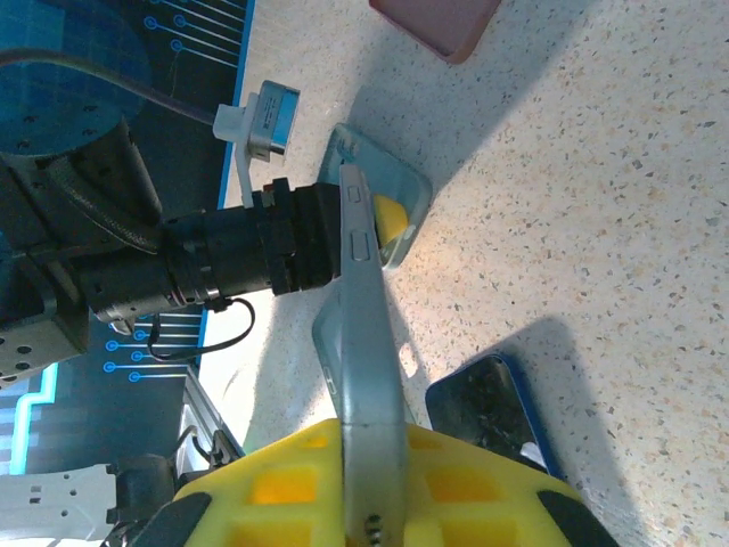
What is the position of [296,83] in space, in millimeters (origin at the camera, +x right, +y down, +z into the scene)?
(-80, -224, 511)

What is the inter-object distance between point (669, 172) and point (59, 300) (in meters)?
0.30

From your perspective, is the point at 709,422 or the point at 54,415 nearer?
the point at 709,422

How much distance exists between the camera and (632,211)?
0.642 feet

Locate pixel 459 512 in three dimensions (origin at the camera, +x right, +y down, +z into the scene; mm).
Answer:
(13, 32, 60)

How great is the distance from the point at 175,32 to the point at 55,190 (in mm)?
610

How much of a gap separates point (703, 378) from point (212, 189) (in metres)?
0.74

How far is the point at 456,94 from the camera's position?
0.29 m

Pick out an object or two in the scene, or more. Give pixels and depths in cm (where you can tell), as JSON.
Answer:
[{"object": "case", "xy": [393, 194]}, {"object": "phone", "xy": [365, 331], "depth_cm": 7.6}]

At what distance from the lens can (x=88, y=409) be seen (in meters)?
0.72

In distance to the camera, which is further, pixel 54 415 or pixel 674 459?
pixel 54 415

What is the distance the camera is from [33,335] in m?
0.23

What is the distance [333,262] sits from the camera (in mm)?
275

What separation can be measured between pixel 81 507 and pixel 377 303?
18.56 inches

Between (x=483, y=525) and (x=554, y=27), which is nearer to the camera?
(x=483, y=525)

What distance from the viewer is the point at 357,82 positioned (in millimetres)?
400

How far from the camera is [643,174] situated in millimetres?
194

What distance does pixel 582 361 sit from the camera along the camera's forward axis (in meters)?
0.21
